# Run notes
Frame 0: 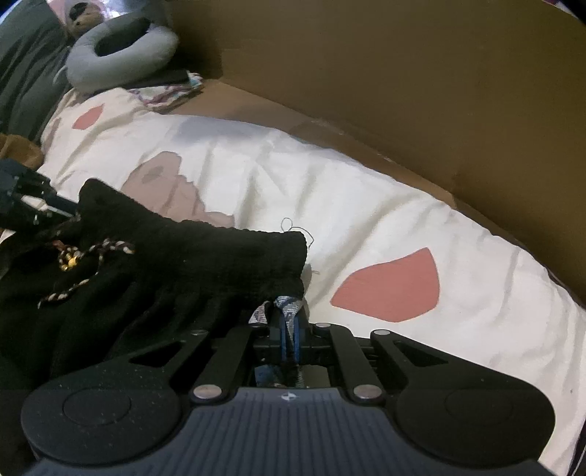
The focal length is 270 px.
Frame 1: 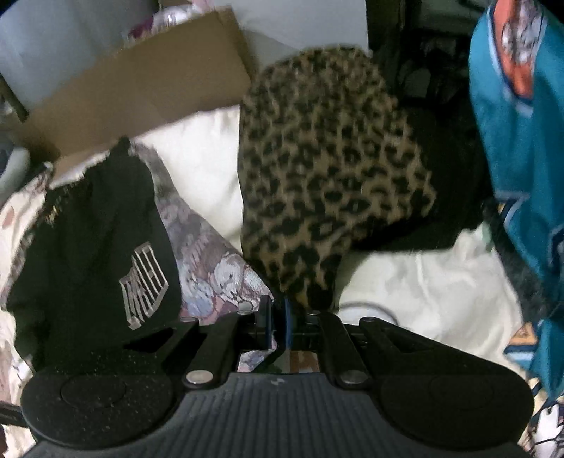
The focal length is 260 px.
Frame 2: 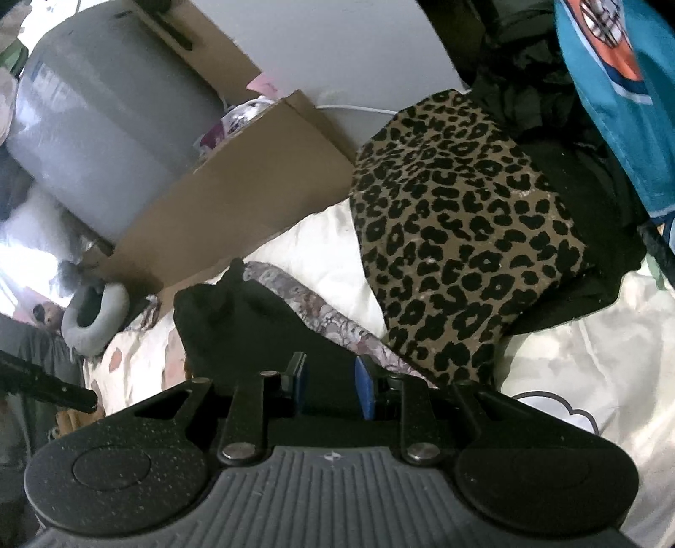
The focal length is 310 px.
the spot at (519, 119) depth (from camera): 11 inches
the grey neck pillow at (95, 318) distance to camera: 30 inches
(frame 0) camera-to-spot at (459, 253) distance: 7 inches
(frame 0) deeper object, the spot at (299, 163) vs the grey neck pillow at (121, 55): the grey neck pillow at (121, 55)
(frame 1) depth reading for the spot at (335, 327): 3 inches
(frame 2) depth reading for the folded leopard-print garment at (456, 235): 10 inches
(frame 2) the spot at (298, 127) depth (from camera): 16 inches
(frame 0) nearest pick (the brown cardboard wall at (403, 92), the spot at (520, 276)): the spot at (520, 276)
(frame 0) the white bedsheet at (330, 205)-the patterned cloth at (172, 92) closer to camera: the white bedsheet
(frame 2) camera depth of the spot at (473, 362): 9 inches
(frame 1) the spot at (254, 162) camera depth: 11 inches
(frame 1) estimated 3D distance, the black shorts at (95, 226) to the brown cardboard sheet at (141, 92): 11 inches
